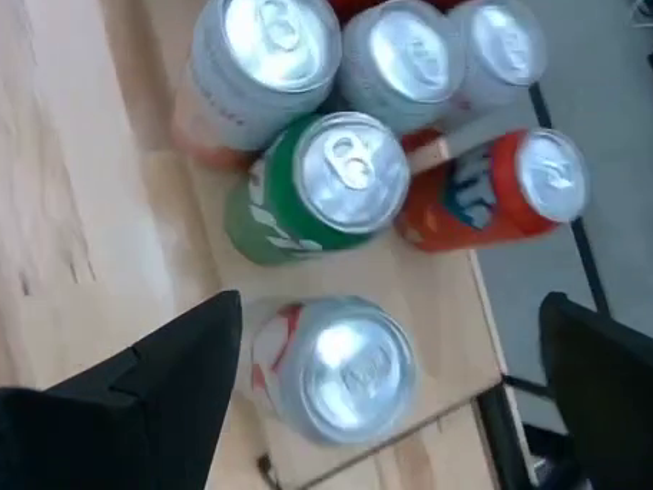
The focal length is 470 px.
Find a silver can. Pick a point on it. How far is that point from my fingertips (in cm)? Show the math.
Where the fingertips would meet: pixel (394, 314), depth ≈ 10.9 cm
Silver can: pixel (334, 364), depth ≈ 19.7 cm
Ahead = object depth - fingertip depth = 19.7 - 10.9 = 8.8 cm
Right of the fingertips ≈ -1.7 cm
Down from the fingertips ≈ 3.6 cm
Total distance = sqrt(ahead^2 + right^2 + down^2) = sqrt(8.8^2 + (-1.7)^2 + 3.6^2) = 9.7 cm
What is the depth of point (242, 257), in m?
0.307
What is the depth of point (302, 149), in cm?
20.5
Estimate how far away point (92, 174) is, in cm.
31.0
